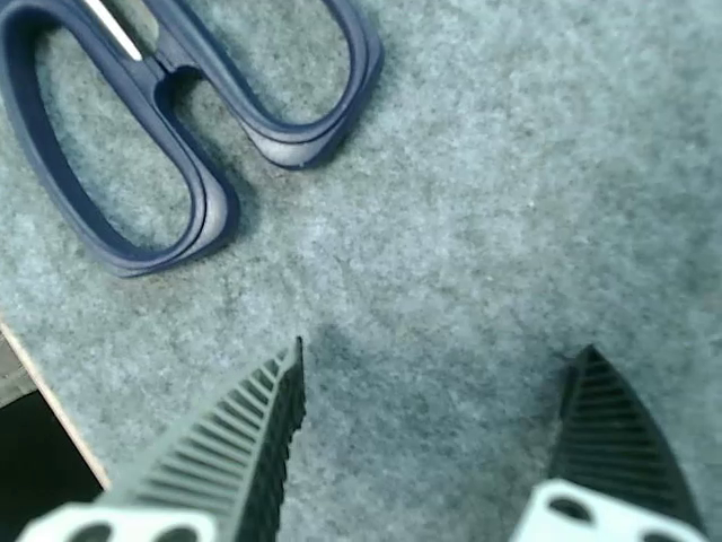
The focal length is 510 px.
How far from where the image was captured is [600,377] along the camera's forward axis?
0.336ft

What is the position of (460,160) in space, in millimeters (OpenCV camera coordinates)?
(22, -24, 109)

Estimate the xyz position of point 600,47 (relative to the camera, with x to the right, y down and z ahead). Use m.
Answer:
(0.049, -0.045, 0.104)

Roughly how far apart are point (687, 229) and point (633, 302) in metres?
0.018

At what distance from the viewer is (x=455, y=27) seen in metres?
0.105

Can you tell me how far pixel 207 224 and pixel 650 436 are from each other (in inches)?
3.65

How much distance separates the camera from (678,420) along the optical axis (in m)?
0.113

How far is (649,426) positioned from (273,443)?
0.066 meters

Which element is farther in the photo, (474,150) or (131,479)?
(474,150)

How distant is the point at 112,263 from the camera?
0.113 m

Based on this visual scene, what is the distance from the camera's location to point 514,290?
0.112m

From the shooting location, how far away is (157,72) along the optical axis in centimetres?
10.6

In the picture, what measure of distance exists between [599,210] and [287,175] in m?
0.068

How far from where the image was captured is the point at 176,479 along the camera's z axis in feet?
0.255

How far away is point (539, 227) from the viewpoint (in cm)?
11.0

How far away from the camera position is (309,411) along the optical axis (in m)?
0.122

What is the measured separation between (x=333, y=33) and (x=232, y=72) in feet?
0.074

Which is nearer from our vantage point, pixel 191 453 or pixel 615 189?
pixel 191 453

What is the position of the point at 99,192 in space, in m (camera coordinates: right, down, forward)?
(-0.061, -0.018, 0.120)

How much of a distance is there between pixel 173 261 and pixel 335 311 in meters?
0.037

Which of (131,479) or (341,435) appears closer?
(131,479)
